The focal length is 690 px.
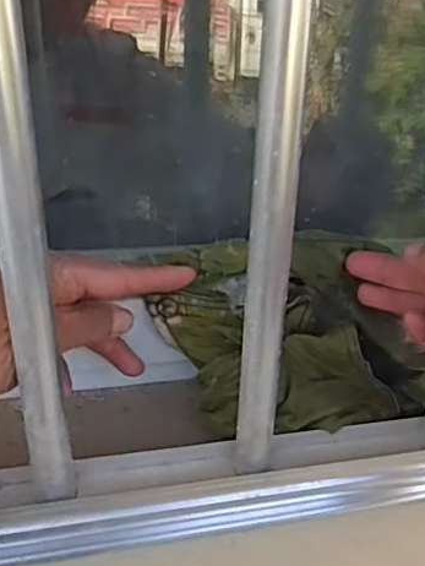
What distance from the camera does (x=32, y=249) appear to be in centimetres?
32.6

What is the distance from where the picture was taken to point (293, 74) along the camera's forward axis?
0.305 m

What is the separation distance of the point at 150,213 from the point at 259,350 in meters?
0.134

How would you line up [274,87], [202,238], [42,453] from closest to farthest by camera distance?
[274,87], [42,453], [202,238]

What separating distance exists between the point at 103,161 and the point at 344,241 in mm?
162

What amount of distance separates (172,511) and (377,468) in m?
0.134

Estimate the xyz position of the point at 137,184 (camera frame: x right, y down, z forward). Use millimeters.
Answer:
(-47, -62, 452)

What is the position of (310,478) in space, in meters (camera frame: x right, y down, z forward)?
(0.062, 0.125, 0.431)

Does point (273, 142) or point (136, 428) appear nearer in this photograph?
point (273, 142)

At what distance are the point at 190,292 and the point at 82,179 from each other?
9.7cm

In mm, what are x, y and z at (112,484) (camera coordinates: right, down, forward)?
(-61, 123, 422)

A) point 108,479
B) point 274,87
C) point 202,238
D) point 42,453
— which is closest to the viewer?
point 274,87

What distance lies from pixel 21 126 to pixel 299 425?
0.253 m

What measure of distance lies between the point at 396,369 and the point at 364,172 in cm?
17.4

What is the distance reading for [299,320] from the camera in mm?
458

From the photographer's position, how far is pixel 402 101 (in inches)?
21.01

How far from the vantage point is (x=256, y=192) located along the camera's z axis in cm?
33.5

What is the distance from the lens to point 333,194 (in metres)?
0.578

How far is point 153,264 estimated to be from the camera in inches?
17.52

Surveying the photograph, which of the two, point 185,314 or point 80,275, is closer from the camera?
point 80,275

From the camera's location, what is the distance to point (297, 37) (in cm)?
29.8

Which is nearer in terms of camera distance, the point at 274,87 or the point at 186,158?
the point at 274,87

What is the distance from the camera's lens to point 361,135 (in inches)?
22.01
